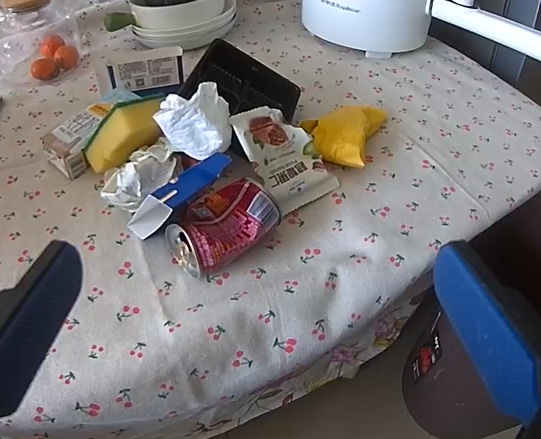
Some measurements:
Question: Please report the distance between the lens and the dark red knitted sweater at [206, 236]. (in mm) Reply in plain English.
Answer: The camera can't see the dark red knitted sweater from here.

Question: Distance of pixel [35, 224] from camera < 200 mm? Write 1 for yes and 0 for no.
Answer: 0

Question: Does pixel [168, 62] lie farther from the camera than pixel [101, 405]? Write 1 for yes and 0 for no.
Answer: 1

